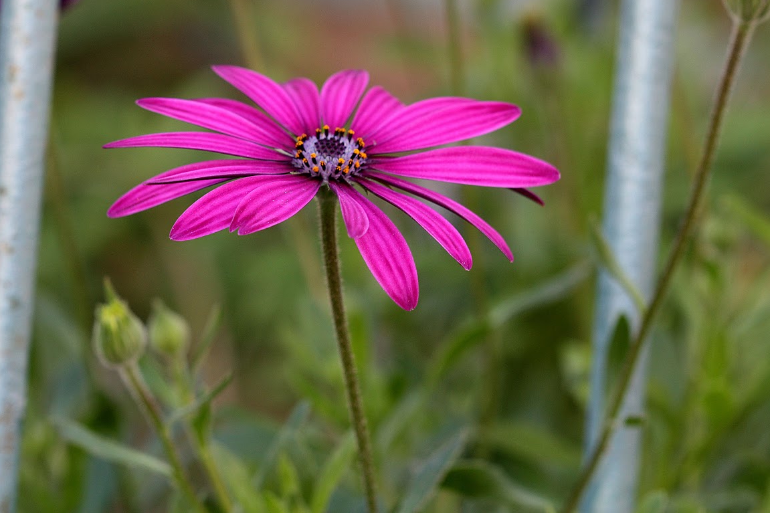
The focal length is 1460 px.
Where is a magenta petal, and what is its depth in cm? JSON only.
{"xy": [473, 166], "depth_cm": 19.0}
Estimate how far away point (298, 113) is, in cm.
21.3
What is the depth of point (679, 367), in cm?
28.7
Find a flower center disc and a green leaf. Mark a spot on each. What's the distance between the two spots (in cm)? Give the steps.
Flower center disc: at (330, 153), depth ≈ 20.5 cm
Green leaf: at (110, 447), depth ≈ 21.7 cm
Offset across the image ≈ 5.4 cm
Depth offset = 21.7 - 20.5 = 1.2 cm
Distance = sqrt(offset across the image^2 + depth offset^2) = sqrt(5.4^2 + 1.2^2) = 5.5 cm
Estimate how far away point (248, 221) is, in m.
0.177
